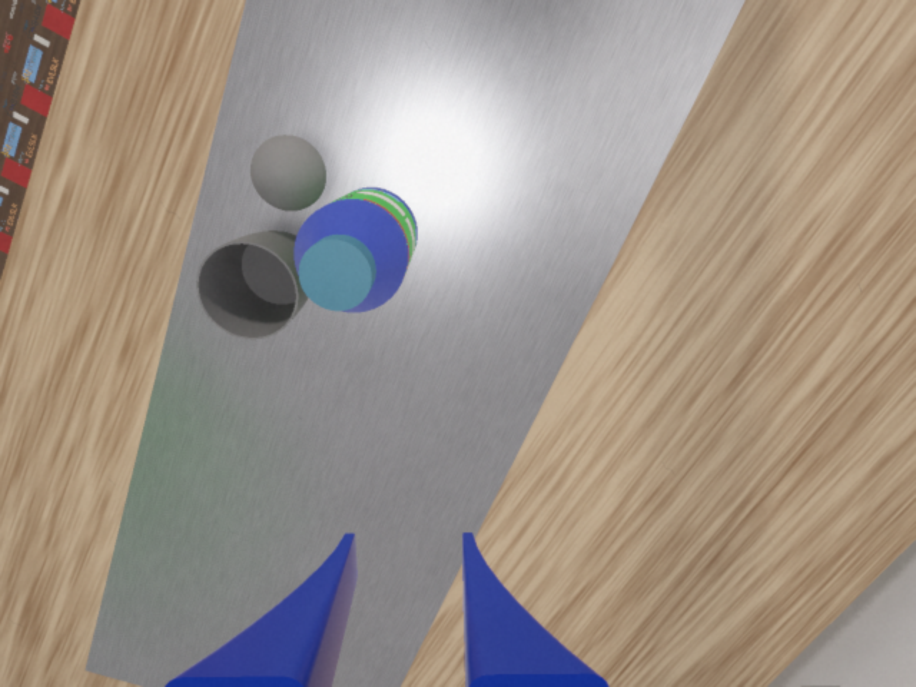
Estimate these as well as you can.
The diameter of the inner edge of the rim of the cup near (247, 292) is 5 centimetres.
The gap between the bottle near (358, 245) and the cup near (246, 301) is 1 centimetre.
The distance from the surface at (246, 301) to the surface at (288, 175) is 8 centimetres.
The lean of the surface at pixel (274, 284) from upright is 90°.
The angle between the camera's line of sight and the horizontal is 70°.
